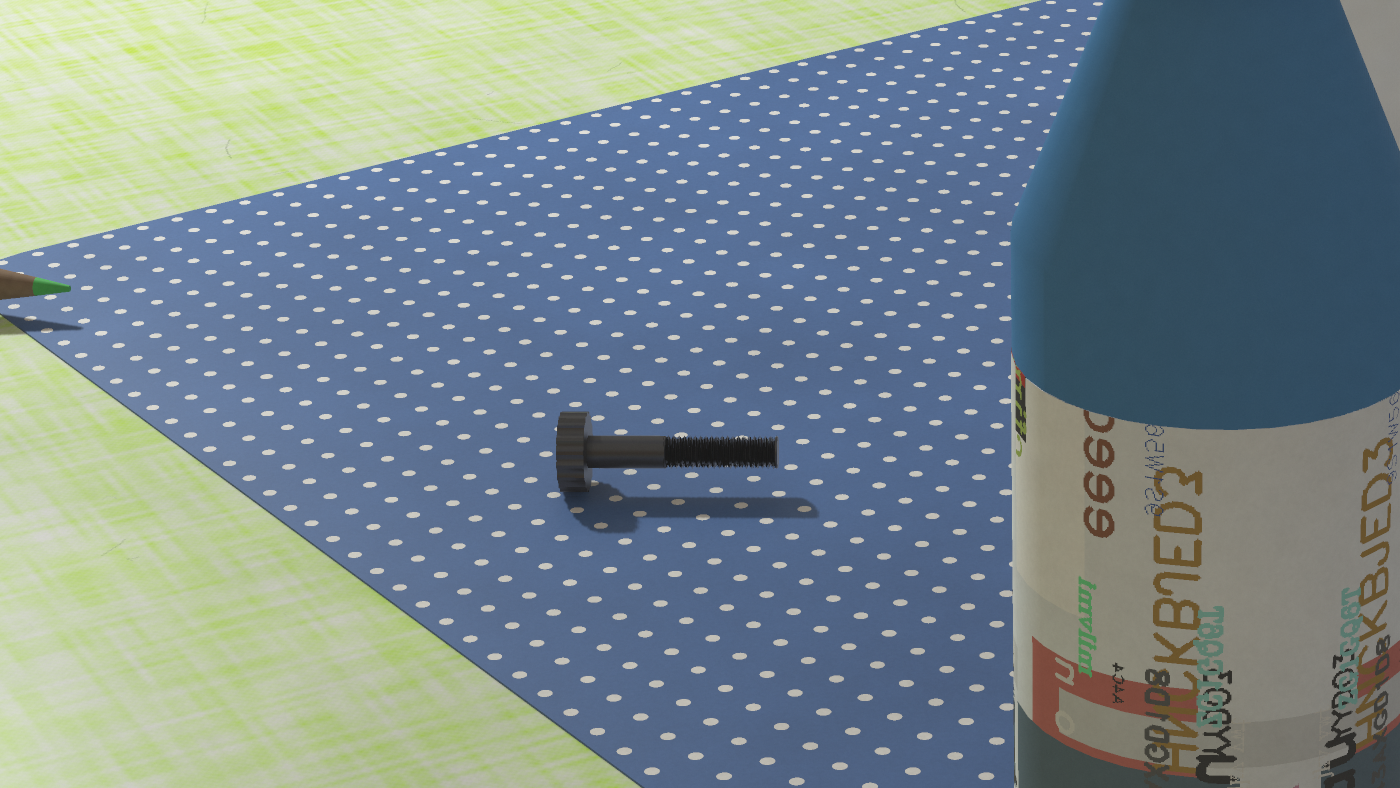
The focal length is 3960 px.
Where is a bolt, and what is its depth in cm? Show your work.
Location: (648, 452)
Edges: (556, 452), (778, 452)
Size in the image = 778 - 556 = 222 px
Actual size ≈ 3.9 cm
Distance = focal length * actual size / size in the image = 3960 * 3.9 / 222 = 69.6 cm
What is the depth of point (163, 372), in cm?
76.4
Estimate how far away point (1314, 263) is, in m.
0.475
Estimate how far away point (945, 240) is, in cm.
81.2
